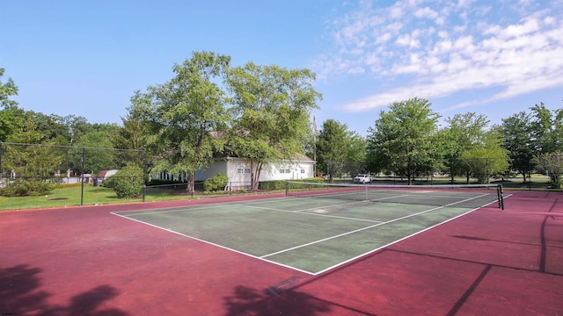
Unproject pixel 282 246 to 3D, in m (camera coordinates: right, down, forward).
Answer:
(0.04, 2.48, 8.47)

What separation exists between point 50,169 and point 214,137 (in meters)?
13.9

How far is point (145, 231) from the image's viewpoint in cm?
1069

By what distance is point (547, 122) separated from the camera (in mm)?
46562

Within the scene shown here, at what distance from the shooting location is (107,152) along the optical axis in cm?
5834

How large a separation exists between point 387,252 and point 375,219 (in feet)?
18.1

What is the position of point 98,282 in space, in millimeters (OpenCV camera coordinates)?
(-3471, 2367, 5734)

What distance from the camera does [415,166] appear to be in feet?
135

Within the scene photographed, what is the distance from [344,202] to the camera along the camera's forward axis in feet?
65.7

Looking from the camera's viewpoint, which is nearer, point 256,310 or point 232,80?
point 256,310

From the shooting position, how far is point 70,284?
5.59 metres

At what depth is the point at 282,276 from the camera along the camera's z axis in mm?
6074

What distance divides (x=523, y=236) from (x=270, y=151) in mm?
22124

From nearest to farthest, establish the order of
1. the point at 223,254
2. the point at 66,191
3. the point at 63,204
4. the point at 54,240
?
the point at 223,254 → the point at 54,240 → the point at 63,204 → the point at 66,191

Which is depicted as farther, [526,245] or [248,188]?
[248,188]

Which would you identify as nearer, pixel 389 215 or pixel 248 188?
pixel 389 215

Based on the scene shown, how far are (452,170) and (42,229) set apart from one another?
43.3 metres

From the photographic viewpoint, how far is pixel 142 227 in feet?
37.3

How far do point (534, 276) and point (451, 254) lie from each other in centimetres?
175

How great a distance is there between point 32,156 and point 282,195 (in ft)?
67.9

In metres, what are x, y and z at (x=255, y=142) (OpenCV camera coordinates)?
(-2.50, -1.49, 29.11)

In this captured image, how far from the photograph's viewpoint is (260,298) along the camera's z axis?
4.99 m

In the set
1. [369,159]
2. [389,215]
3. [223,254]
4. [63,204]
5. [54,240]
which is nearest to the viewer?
[223,254]
